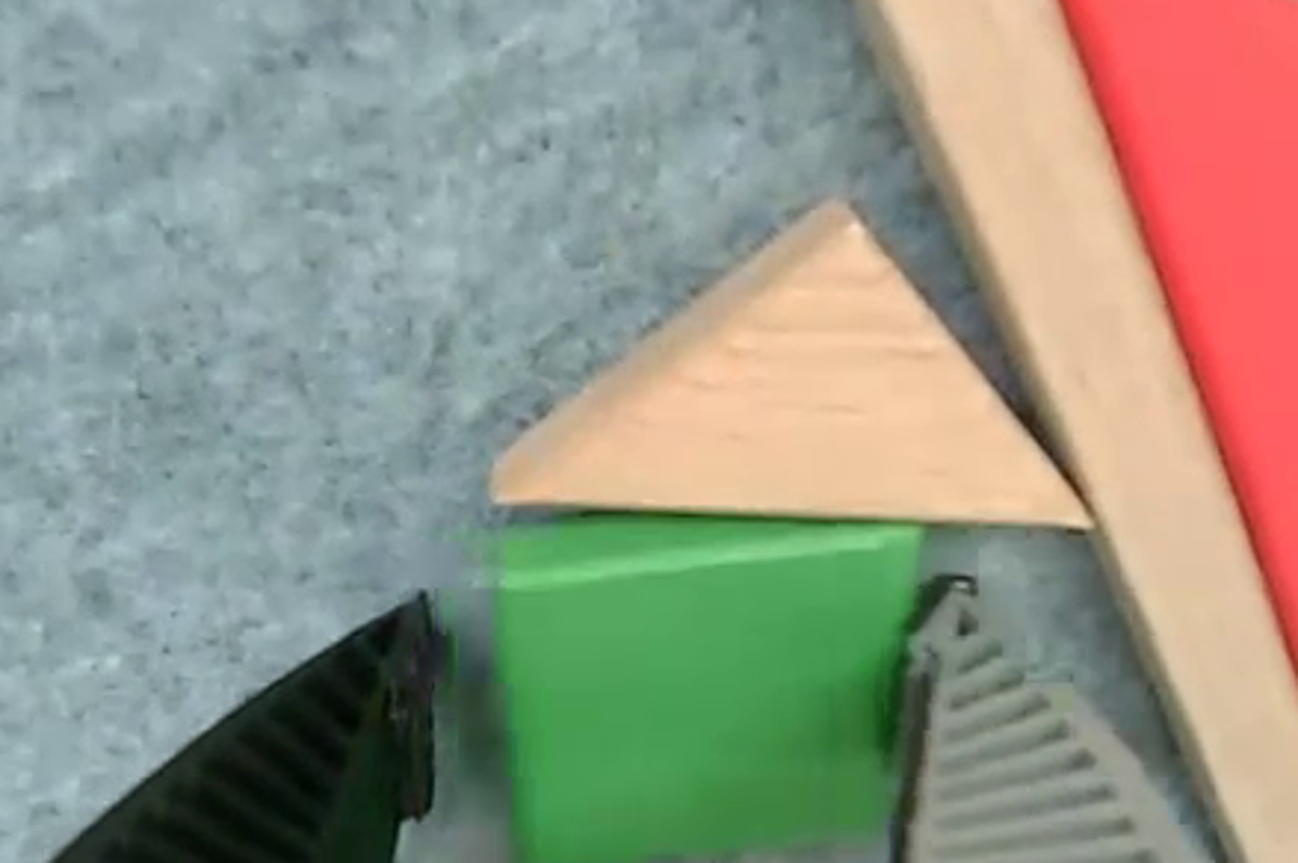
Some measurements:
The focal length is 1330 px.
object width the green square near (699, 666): 3.3 cm
